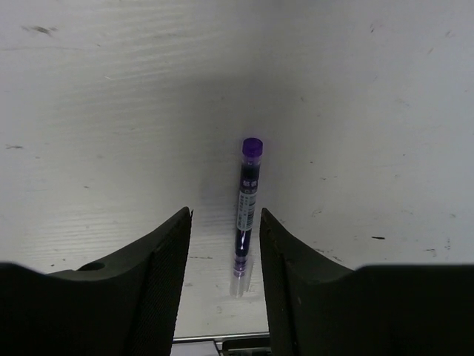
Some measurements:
is the thin pen @ (247, 194) more right than the gripper fingers
[1] Yes
[2] No

1

Is the thin pen @ (247, 194) beyond where the jaws end up after a 2.5 cm advance along their pointing direction?
[1] Yes
[2] No

2

